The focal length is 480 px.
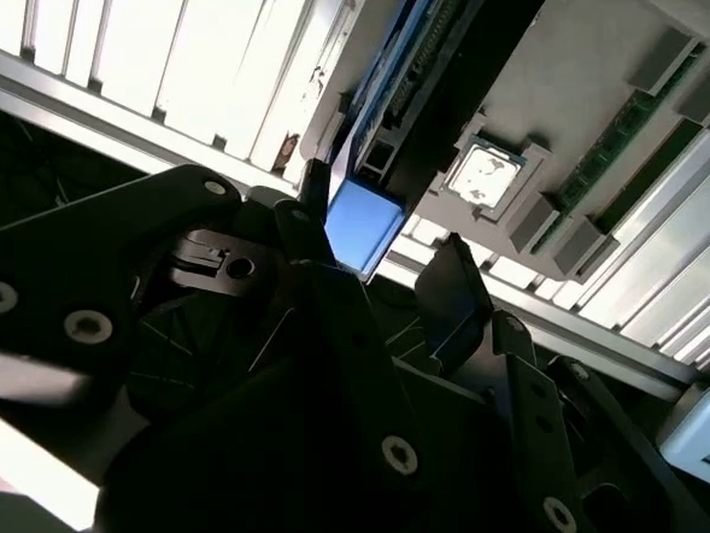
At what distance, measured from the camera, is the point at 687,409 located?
0.376m

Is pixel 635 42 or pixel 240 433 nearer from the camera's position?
pixel 240 433

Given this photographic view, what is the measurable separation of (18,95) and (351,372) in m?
0.313

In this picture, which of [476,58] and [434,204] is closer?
[476,58]

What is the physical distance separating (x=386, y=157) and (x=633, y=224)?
0.254m

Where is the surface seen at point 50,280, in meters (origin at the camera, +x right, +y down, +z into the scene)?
(-0.043, 0.002, 0.066)

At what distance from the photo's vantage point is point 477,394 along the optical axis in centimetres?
9.6

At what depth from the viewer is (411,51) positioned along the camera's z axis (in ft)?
0.446

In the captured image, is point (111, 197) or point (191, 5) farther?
point (191, 5)

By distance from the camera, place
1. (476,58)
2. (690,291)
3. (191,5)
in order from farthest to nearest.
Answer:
(690,291), (191,5), (476,58)

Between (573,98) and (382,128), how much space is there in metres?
0.189

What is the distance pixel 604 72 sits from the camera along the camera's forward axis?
264 mm

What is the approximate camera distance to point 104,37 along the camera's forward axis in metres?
0.263

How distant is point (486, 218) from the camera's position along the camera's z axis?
300 millimetres

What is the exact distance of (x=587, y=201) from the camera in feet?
0.998

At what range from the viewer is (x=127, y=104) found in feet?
0.926

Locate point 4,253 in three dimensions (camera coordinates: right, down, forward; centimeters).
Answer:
(-5.0, -0.2, 6.6)

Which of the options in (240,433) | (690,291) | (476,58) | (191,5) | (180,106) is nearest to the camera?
(240,433)

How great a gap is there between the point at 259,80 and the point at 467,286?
0.202 metres

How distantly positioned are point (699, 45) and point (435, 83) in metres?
0.194

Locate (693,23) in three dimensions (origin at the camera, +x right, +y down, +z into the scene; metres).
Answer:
(0.092, -0.066, 0.129)

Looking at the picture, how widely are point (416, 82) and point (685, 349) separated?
364 mm

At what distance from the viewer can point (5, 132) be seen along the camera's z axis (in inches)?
44.11
